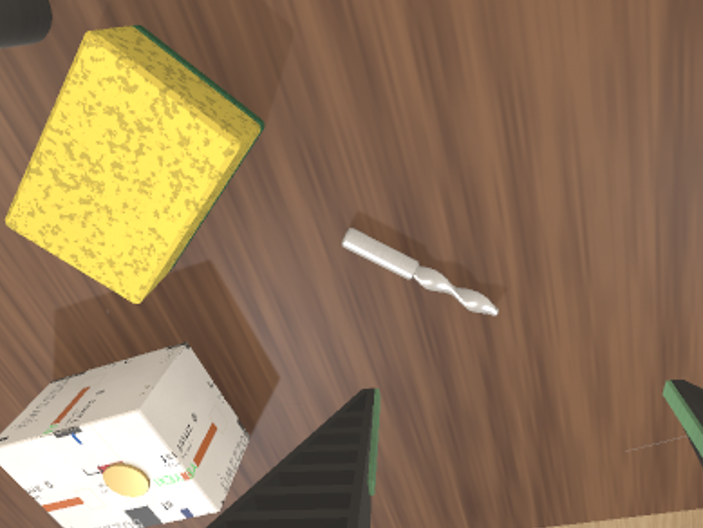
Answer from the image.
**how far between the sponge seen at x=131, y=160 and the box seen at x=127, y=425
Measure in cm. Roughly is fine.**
Measured point to point, the sponge seen at x=131, y=160 and the box seen at x=127, y=425 are 12 centimetres apart.

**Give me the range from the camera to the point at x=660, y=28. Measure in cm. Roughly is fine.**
The depth of the point at x=660, y=28 is 20 centimetres.

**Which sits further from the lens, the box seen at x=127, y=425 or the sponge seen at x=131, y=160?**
Between the box seen at x=127, y=425 and the sponge seen at x=131, y=160, the one that lies farther from the camera is the box.

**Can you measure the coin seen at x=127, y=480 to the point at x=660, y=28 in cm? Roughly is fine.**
A string stretched from the coin seen at x=127, y=480 to the point at x=660, y=28 would measure 31 centimetres.

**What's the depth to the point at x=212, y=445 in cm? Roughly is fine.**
The distance between the lens and the point at x=212, y=445 is 29 centimetres.

